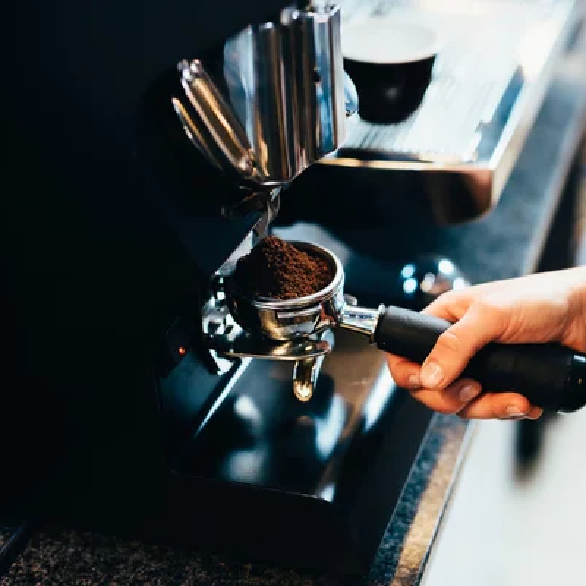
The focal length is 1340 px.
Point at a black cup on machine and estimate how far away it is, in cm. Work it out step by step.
Location: (390, 66)
Endpoints: (386, 18), (391, 122)
Size in pixels = √((391 - 386)² + (122 - 18)²) = 104 px
Actual size ≈ 7.7 cm
Depth = focal length · actual size / size in pixels = 1340 · 7.7 / 104 = 99.2 cm
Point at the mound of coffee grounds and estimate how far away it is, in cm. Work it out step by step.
Location: (280, 271)
Endpoints: (236, 270), (333, 271)
Size in pixels = √((333 - 236)² + (271 - 270)²) = 97 px
Actual size ≈ 5.8 cm
Depth = focal length · actual size / size in pixels = 1340 · 5.8 / 97 = 80.1 cm
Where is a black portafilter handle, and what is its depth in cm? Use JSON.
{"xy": [498, 362], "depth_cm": 78.9}
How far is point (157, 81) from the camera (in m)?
0.689
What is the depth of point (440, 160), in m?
0.944
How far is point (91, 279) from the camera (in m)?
0.710
